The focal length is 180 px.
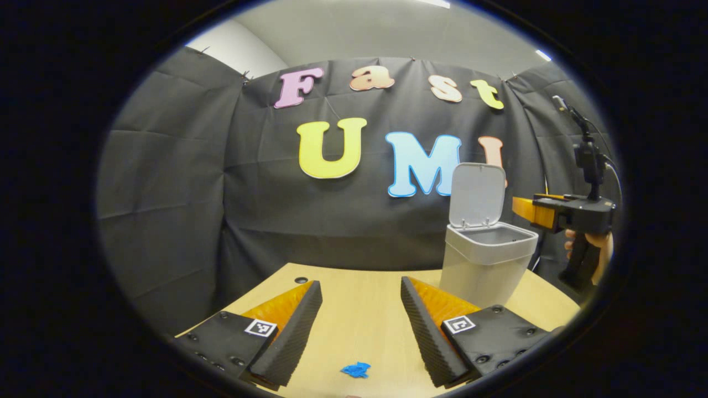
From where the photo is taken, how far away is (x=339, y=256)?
2.563 feet

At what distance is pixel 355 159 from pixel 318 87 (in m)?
0.53

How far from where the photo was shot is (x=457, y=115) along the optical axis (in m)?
0.66

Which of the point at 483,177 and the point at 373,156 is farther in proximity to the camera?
the point at 373,156

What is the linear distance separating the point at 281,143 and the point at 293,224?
45.8 centimetres

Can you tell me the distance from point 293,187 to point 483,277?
0.80 meters

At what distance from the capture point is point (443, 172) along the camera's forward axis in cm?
69.6

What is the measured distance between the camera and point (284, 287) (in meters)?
0.59

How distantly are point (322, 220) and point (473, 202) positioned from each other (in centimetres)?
61.1

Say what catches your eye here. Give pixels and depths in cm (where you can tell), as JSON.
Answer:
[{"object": "wooden table", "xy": [360, 326], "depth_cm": 38.5}, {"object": "small blue scrap", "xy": [356, 370]}, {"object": "grey desktop bin", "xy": [487, 260], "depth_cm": 27.4}]

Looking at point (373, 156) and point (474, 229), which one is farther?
point (373, 156)

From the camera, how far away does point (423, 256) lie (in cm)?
74.4

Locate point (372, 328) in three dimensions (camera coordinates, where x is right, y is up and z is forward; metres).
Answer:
(0.052, -0.393, 0.377)

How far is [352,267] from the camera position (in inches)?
30.71

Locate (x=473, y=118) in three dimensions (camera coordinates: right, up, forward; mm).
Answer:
(586, 475, 621)

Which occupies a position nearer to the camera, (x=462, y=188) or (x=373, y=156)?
(x=462, y=188)

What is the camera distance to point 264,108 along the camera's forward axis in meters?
0.79

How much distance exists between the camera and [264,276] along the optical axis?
33.24 inches
